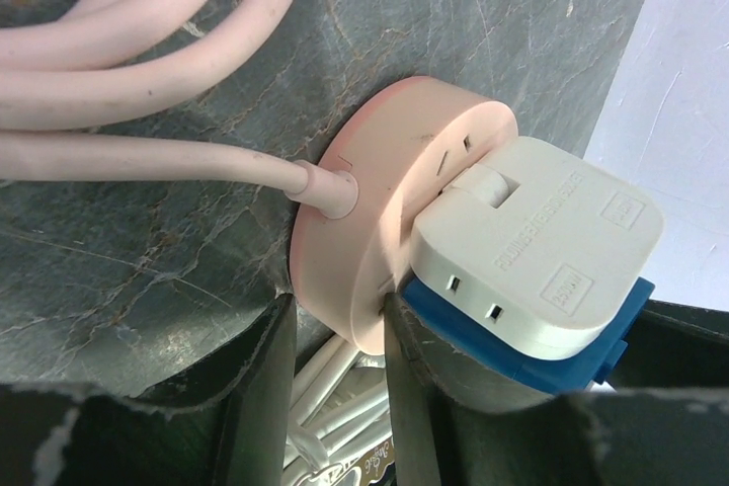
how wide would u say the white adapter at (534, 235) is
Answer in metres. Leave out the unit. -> 0.057
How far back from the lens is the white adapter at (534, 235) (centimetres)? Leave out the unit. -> 12.6
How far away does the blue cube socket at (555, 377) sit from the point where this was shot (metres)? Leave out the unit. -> 0.123
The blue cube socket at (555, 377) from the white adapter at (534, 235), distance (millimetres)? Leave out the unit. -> 40
